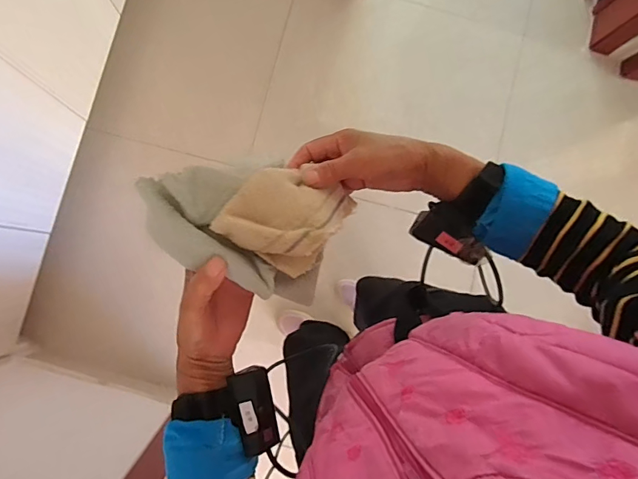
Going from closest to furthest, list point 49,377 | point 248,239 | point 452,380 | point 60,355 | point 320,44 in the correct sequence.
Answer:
point 452,380, point 248,239, point 49,377, point 60,355, point 320,44

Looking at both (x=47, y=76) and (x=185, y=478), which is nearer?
(x=185, y=478)

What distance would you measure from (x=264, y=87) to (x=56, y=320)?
98.6cm

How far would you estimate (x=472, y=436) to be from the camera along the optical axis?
23.4 cm

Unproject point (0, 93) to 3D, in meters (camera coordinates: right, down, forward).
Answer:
(-0.676, -0.309, 0.864)

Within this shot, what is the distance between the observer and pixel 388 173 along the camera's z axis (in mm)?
419

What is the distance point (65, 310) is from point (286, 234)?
120.0 cm

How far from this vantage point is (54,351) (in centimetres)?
125.7

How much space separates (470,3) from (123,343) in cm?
160.6

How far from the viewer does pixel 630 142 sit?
163.0 cm

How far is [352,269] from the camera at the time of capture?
141.2cm

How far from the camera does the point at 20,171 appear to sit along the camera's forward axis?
995mm

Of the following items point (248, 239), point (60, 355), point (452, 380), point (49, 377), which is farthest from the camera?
point (60, 355)

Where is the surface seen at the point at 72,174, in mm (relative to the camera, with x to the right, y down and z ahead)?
(-727, -192, 1226)

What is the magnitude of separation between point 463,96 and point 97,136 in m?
1.215

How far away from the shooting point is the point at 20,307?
3.755ft

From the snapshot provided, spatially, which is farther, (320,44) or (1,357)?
(320,44)

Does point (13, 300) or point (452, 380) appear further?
point (13, 300)

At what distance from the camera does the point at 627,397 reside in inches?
8.03

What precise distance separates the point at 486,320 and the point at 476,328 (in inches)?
0.64

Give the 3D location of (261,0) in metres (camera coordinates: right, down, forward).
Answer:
(-0.200, -0.821, 1.444)

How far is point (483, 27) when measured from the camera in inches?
57.35

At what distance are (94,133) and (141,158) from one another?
0.152m
